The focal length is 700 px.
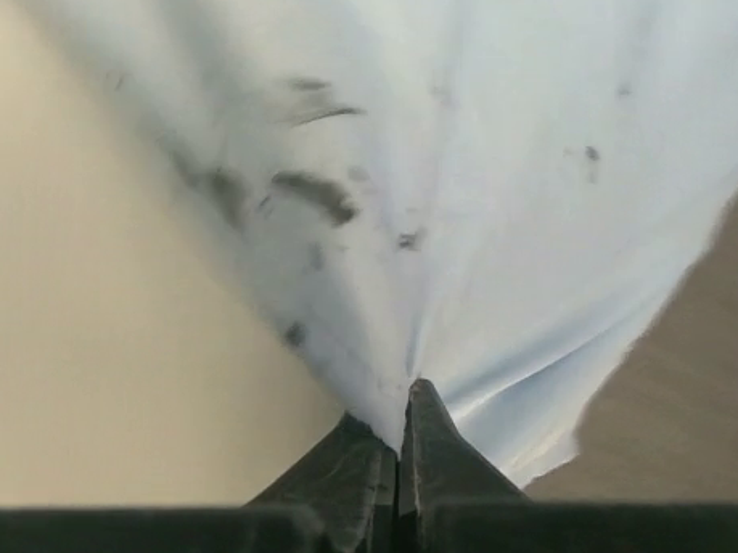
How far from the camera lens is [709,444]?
44.4cm

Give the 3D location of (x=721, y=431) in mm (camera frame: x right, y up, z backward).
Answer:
(238, -104, -449)

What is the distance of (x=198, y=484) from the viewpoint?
1.078ft

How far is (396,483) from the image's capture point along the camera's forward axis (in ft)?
0.291

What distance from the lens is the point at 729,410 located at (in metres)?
0.452

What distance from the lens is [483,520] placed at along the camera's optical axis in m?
0.033

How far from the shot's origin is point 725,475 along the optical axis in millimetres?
447

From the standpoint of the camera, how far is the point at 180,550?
33 mm

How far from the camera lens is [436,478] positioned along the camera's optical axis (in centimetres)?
8.7

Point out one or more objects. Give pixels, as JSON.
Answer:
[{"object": "smudged pillowcase", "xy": [496, 124]}]

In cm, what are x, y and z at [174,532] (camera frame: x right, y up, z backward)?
(-0.9, -1.3, -3.4)
